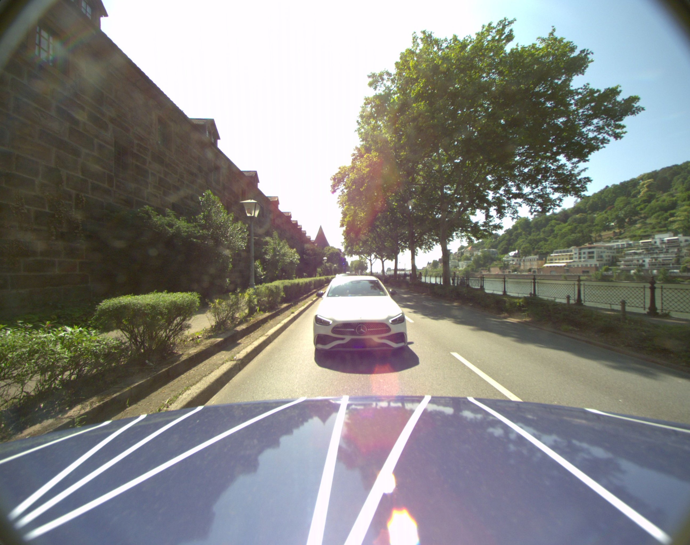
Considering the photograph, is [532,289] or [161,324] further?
[532,289]

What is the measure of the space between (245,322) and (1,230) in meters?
5.63

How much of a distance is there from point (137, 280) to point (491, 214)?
27692 millimetres

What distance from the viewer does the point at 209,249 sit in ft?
32.6

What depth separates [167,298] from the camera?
8836mm

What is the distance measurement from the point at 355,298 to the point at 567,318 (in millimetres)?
5771

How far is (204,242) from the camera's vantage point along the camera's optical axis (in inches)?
402

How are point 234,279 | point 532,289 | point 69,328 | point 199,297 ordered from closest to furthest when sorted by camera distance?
point 69,328
point 199,297
point 532,289
point 234,279

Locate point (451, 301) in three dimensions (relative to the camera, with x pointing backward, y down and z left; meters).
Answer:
(-13.69, 1.46, -5.93)

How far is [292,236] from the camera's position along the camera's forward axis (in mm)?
36291

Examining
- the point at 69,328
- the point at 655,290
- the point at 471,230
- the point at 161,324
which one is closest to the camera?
the point at 161,324

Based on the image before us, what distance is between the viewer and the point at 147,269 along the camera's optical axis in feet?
28.5

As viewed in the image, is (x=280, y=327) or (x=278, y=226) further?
(x=278, y=226)

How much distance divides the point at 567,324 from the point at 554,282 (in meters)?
6.87

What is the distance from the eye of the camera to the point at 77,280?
702cm

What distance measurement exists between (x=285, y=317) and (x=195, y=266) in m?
4.64

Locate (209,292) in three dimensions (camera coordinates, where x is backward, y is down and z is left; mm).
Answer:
(-11363, 829, 6411)

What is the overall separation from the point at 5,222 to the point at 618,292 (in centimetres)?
1833

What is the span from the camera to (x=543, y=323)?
23.9ft

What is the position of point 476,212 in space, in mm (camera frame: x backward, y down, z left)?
(-26150, -6795, -14028)

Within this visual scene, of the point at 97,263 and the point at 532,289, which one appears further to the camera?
the point at 532,289

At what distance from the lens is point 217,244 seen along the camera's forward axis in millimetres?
11037

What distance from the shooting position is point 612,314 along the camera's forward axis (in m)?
8.98
